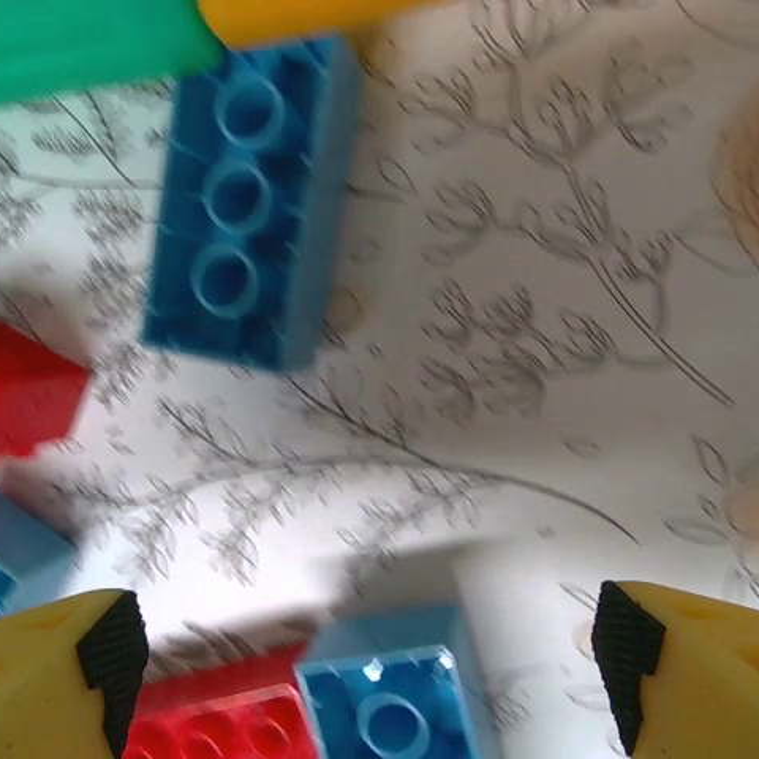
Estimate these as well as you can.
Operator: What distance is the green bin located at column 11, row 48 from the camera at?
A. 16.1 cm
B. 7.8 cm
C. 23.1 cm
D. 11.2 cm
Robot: D
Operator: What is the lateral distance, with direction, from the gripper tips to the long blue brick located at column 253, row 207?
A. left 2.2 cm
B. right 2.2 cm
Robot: A
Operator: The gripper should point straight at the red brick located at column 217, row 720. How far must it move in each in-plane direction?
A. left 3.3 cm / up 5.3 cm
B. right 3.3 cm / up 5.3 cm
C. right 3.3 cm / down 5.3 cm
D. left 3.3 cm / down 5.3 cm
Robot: D
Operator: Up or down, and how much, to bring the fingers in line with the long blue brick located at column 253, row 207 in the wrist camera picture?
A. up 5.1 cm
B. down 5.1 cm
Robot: A
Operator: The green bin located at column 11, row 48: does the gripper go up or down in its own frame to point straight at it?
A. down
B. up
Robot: B
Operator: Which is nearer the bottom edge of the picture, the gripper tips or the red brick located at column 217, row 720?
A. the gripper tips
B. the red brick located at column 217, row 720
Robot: B
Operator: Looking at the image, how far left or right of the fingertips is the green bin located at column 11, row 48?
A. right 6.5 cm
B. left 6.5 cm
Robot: B
